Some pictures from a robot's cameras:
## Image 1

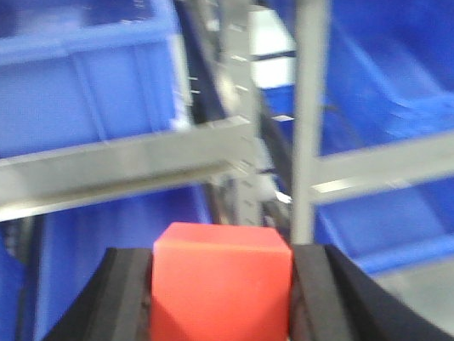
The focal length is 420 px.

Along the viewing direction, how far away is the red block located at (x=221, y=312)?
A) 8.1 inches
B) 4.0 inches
B

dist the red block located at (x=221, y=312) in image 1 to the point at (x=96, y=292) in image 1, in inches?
1.2 inches.

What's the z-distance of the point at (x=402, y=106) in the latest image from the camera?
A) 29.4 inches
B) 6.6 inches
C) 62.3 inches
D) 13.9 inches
A

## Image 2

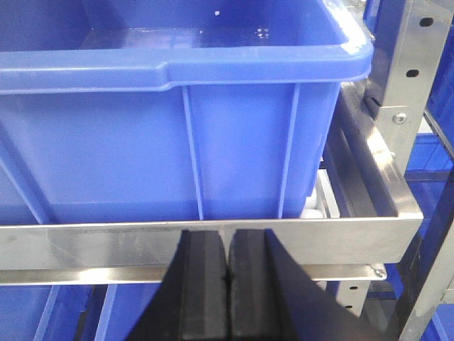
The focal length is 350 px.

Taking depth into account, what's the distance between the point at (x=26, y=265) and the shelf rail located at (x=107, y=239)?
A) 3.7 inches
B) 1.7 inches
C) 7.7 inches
A

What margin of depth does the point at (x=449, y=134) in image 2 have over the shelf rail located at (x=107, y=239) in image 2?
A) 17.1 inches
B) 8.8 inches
A

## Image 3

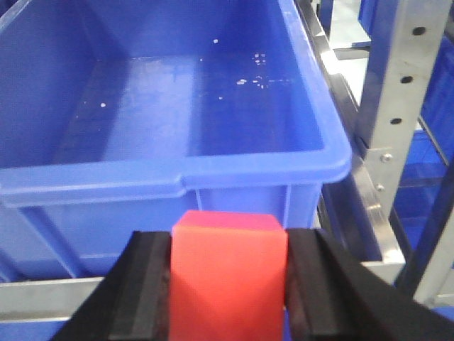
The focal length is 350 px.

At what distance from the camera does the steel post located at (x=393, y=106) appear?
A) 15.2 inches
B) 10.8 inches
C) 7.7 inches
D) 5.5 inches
A

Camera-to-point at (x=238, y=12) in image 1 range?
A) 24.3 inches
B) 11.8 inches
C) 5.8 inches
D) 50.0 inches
A

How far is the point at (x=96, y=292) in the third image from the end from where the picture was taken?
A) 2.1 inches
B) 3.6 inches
B

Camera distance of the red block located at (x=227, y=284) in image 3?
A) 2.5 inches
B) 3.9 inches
B

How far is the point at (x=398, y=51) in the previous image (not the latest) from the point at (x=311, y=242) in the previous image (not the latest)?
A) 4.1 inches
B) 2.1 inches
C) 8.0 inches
C

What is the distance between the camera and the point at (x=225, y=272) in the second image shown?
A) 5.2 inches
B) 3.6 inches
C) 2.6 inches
B

